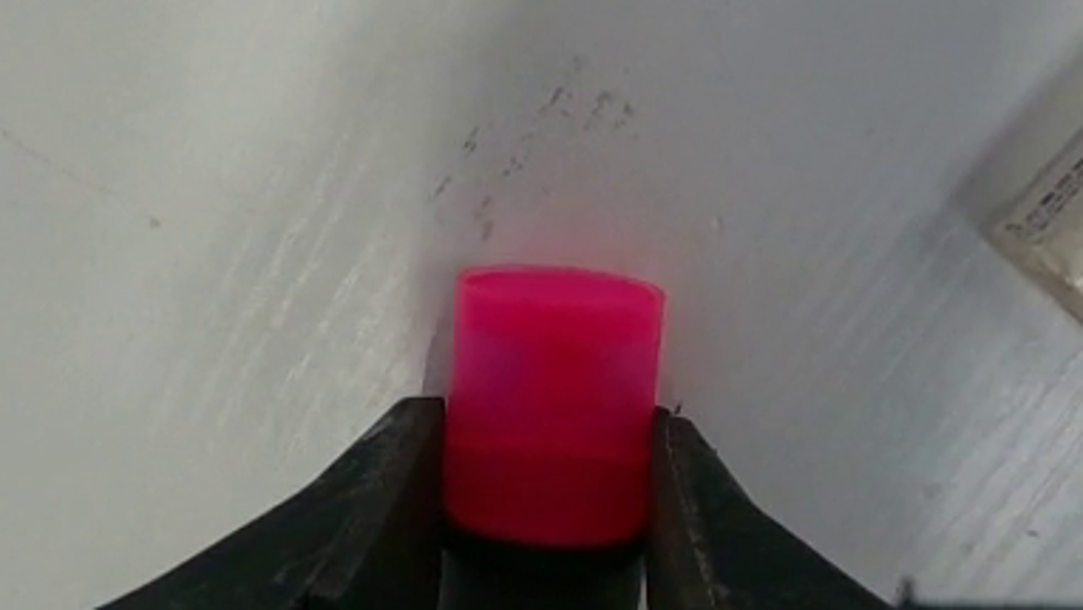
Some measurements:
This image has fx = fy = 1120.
- Is the eraser near (554, 364)'s width bigger than 45 millimetres?
- No.
- Give me the depth of the eraser near (554, 364).
- 132 millimetres.
